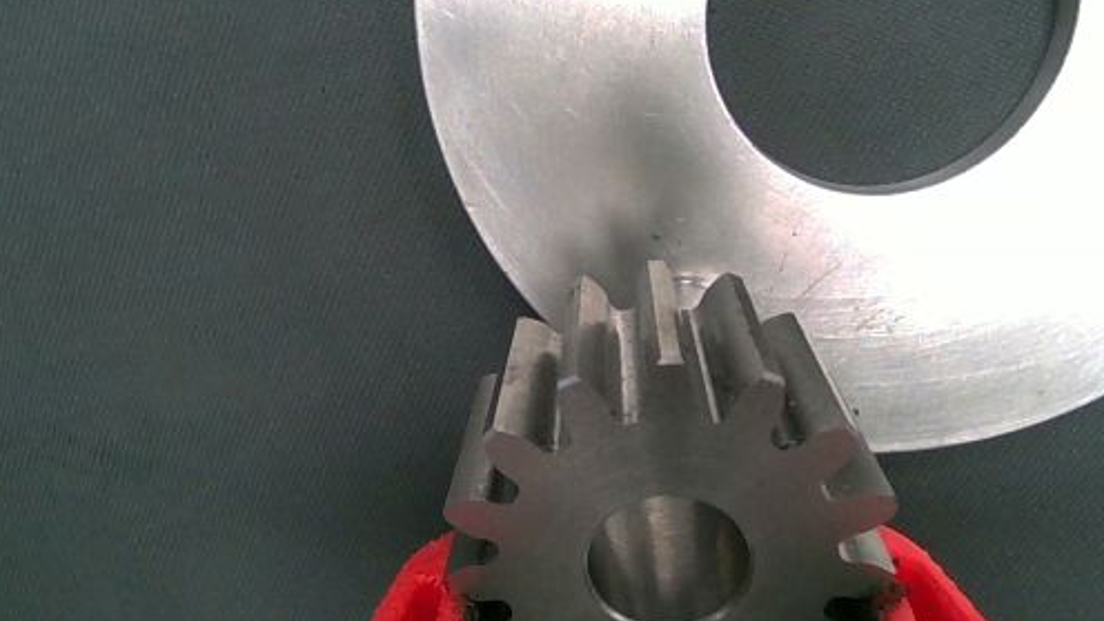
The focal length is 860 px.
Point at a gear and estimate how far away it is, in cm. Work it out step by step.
Location: (671, 481)
Edge pixels: (490, 600), (839, 403)
Span in the image = sqrt((839 - 490)^2 + (600 - 403)^2) = 401 px
Real span: about 3.7 cm
Depth = focal length * real span / span in the image = 860 * 3.7 / 401 = 7.9 cm
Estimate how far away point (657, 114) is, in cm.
12.9
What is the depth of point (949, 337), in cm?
13.5
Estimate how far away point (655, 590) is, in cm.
8.5
